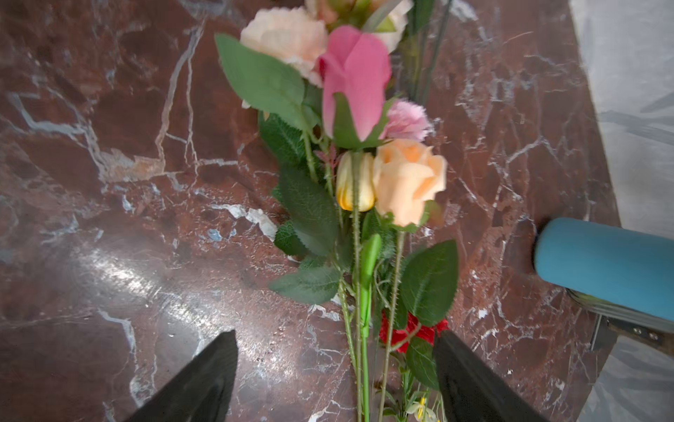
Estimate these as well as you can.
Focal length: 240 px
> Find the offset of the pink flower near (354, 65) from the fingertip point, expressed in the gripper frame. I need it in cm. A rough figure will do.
right: 1 cm, up: 10 cm, forward: 8 cm
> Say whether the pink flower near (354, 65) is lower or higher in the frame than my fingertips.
higher
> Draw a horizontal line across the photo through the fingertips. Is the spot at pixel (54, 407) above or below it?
below
